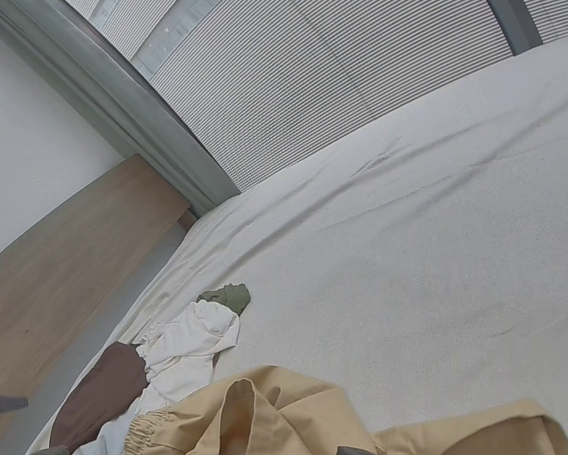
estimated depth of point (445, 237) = 369 mm
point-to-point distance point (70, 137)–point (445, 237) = 1498 mm
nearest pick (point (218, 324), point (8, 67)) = point (218, 324)
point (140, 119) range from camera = 1207 mm
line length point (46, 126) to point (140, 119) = 458 mm
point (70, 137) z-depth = 1155 mm
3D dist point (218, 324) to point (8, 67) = 1677 mm
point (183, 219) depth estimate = 1474 mm
